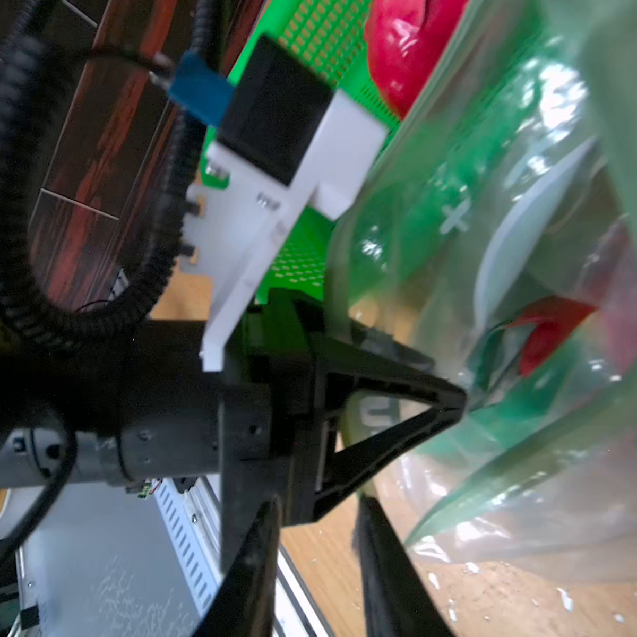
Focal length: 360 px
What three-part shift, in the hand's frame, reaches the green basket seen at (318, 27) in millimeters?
It needs 5 mm to the right, 161 mm up and 332 mm forward.
